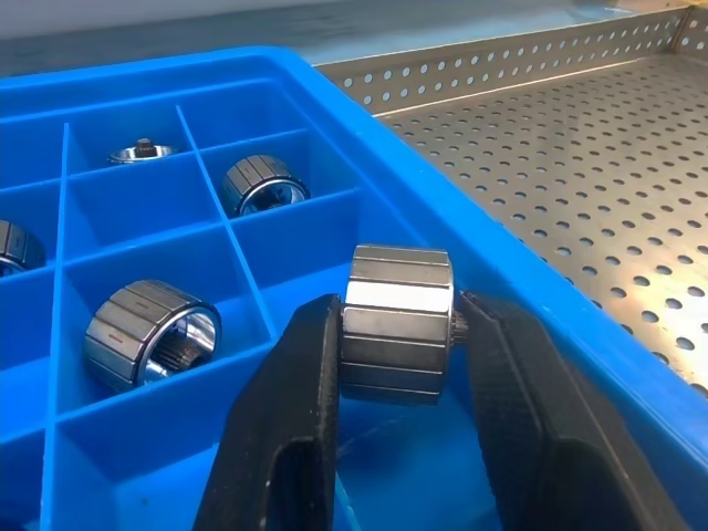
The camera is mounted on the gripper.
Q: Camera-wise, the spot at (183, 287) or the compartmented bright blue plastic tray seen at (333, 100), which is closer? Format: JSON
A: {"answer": "spot at (183, 287)"}
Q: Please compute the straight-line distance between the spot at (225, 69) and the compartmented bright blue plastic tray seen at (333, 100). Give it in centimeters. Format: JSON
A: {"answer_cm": 7}
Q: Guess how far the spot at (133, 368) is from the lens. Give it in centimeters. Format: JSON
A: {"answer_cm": 11}
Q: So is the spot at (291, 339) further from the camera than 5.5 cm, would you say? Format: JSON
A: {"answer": true}
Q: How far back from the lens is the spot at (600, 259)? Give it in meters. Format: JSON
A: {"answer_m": 0.20}
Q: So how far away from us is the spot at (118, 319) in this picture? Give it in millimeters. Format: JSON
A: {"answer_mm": 119}
